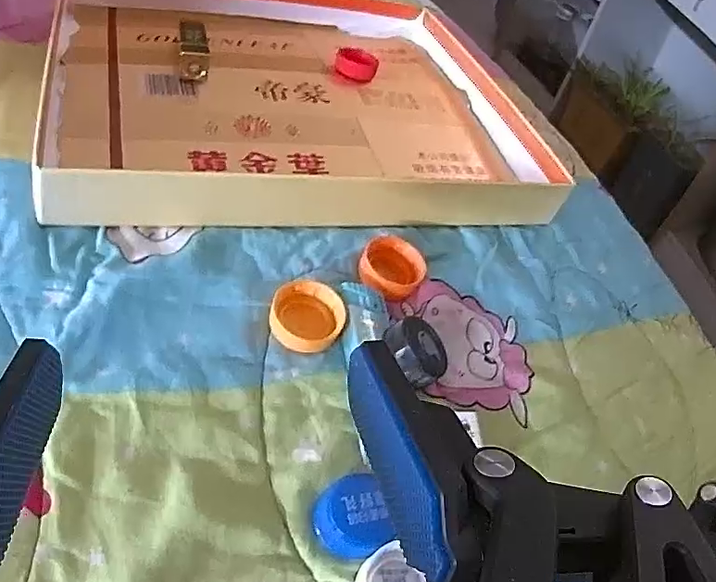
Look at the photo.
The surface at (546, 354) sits 28 cm from the camera.
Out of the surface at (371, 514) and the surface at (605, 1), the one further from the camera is the surface at (605, 1).
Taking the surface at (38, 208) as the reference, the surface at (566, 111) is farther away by 128 cm.
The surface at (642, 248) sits 38 cm from the camera.
